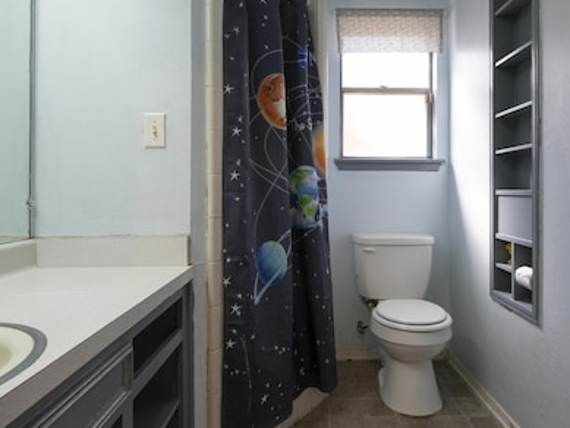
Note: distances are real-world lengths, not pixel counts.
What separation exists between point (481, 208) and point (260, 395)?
4.39 ft

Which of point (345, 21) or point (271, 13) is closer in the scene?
point (271, 13)

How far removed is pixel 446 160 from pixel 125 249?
1813mm

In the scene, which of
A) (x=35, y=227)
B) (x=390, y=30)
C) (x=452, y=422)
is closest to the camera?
(x=35, y=227)

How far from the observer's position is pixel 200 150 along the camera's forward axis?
52.7 inches

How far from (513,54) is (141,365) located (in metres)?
1.75

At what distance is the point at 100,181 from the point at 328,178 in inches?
51.4

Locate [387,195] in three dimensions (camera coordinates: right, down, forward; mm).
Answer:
(651, -117, 2235)

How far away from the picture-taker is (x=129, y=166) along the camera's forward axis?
1322 mm

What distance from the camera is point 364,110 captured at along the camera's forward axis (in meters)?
2.32

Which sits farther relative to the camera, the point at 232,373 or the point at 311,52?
the point at 311,52

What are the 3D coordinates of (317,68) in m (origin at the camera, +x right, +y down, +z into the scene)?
(0.17, -0.72, 1.79)

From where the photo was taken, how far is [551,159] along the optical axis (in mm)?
1203

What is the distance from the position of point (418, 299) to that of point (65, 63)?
1910mm

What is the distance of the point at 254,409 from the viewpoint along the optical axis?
57.7 inches

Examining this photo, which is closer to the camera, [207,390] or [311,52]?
[207,390]

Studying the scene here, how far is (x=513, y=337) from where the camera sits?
149 cm

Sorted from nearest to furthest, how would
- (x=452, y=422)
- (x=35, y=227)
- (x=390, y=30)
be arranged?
(x=35, y=227) < (x=452, y=422) < (x=390, y=30)

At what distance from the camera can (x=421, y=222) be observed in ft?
7.25

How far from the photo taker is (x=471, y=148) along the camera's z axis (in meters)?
1.87

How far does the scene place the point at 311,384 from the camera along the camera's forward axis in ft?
5.84

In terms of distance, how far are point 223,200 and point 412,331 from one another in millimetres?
1017

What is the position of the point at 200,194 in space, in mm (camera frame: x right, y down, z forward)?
(-284, -73, 1350)
